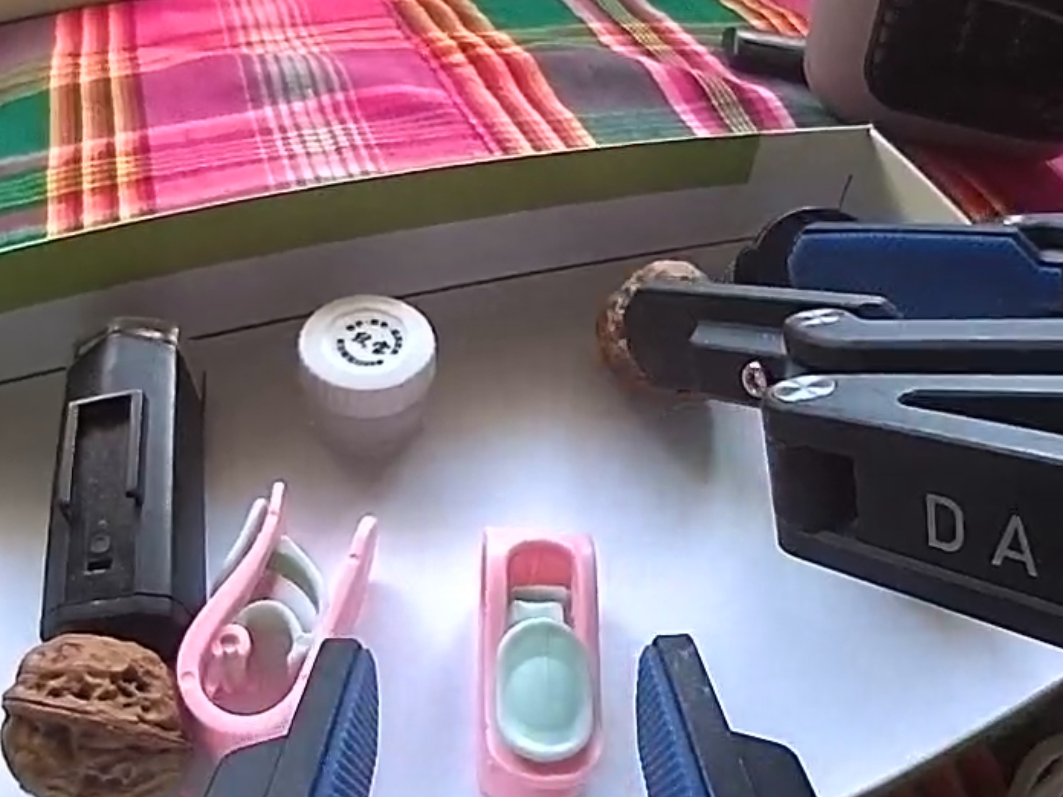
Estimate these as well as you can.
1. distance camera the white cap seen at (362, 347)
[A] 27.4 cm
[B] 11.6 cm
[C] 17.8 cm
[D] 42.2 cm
C
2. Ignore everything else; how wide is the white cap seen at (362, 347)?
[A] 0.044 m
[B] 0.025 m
B
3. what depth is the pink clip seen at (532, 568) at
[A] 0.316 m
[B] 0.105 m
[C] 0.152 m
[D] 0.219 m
C
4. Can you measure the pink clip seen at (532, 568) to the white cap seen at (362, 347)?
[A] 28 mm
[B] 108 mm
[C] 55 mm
C
